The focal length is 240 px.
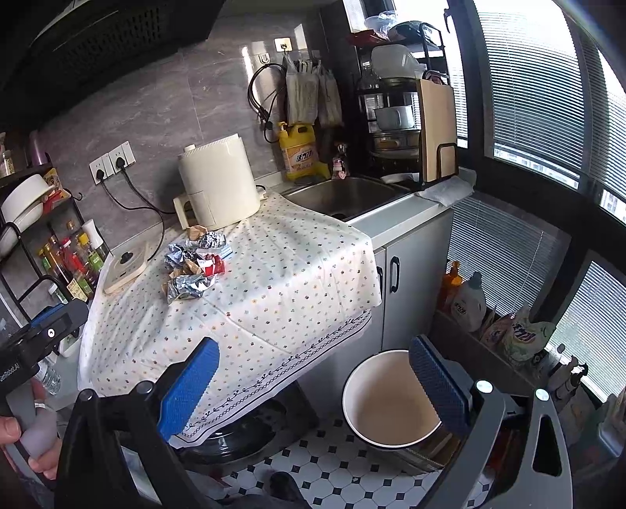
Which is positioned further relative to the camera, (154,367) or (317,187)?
(317,187)

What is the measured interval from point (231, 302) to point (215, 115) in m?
0.693

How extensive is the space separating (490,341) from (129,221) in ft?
4.763

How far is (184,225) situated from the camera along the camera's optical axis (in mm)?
687

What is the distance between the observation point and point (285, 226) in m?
0.592

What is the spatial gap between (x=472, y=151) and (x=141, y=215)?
1172 millimetres

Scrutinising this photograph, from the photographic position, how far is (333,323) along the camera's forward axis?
1.787 feet

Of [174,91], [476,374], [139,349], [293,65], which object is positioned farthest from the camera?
[476,374]

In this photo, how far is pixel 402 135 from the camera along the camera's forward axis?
64.4 cm

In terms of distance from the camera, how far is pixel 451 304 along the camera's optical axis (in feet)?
2.925

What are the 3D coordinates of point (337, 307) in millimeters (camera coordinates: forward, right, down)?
(523, 54, 86)

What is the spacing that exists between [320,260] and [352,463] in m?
0.968

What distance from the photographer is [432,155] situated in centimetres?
55.3

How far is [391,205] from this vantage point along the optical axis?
1.984 ft

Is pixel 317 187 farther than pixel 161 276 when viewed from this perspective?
Yes

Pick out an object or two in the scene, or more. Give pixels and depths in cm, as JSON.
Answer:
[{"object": "bin", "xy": [391, 399], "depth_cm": 60.0}, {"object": "cabinet doors", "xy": [393, 274], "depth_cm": 62.6}]

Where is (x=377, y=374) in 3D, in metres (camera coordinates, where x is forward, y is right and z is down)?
(0.558, 0.166, 0.270)

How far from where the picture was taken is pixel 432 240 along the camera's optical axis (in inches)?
26.04
